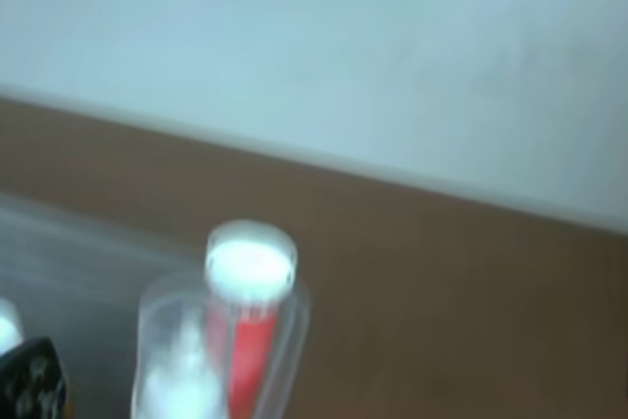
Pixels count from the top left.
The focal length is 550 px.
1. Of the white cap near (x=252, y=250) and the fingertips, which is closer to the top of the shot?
the white cap near (x=252, y=250)
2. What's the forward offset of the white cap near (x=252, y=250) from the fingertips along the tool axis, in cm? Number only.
10.9
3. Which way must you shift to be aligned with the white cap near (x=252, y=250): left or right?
left
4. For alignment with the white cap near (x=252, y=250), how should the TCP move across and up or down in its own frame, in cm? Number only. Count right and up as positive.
(-2.9, -4.8)
